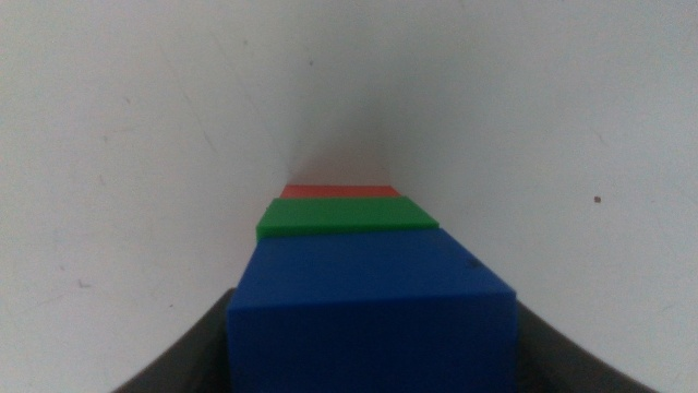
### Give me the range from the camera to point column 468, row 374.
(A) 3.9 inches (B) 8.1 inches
(A)

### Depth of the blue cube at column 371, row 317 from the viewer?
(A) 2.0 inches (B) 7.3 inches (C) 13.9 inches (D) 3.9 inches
(D)

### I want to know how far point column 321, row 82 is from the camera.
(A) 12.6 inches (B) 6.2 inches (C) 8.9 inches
(C)

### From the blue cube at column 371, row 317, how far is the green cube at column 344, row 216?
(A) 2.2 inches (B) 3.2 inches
(B)

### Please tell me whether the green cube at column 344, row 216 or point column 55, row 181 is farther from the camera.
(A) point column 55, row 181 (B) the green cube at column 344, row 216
(A)

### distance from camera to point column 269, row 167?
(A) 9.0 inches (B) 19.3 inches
(A)

